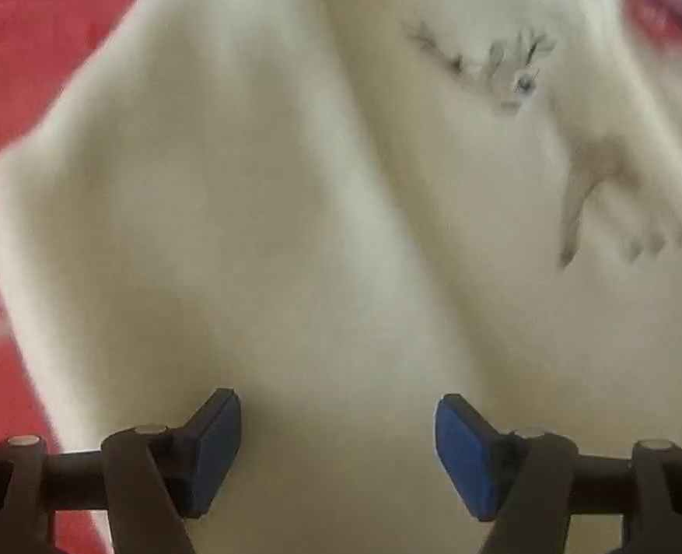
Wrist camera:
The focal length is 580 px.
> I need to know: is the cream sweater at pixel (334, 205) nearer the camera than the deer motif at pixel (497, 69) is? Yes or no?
Yes.
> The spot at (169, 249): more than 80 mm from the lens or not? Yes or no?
Yes.
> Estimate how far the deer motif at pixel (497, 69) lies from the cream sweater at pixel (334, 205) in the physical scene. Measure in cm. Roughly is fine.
15
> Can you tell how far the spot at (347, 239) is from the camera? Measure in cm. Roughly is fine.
21
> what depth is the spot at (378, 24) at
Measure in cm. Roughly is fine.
30
